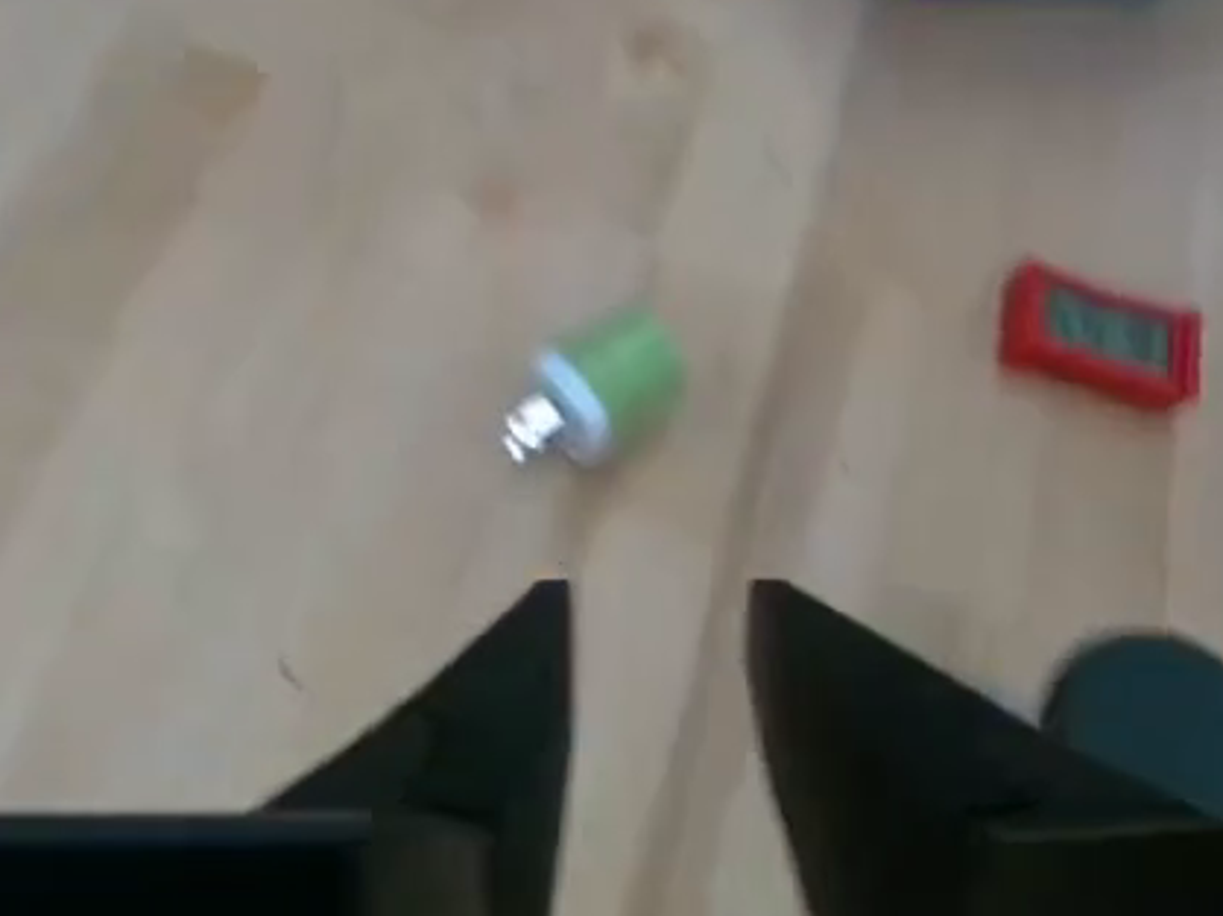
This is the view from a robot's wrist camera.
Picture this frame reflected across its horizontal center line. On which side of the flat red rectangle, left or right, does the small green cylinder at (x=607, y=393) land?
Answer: Left
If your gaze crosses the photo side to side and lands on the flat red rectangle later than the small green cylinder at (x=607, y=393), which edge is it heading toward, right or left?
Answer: Right
